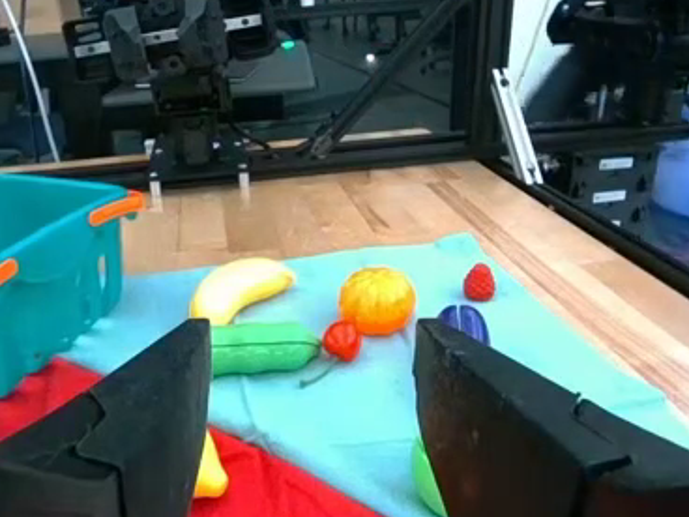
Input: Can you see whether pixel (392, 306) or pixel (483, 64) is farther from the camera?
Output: pixel (483, 64)
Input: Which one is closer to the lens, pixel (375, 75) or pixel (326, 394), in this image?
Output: pixel (326, 394)
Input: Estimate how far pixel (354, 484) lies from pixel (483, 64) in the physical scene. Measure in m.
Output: 0.575
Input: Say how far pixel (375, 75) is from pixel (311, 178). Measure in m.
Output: 0.141
